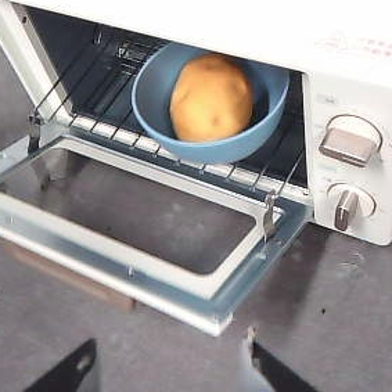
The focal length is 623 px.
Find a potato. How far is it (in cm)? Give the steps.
Pixel: (212, 97)
Edge pixels: (171, 98), (252, 98)
Size in the image = 252 - 171 = 81 px
Physical size ≈ 6.3 cm
Distance = focal length × physical size / size in the image = 623 × 6.3 / 81 = 48.5 cm
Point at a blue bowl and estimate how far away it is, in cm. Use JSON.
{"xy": [259, 133], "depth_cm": 45.5}
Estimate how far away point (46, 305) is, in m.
0.574
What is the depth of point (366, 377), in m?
0.478
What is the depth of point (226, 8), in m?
0.424
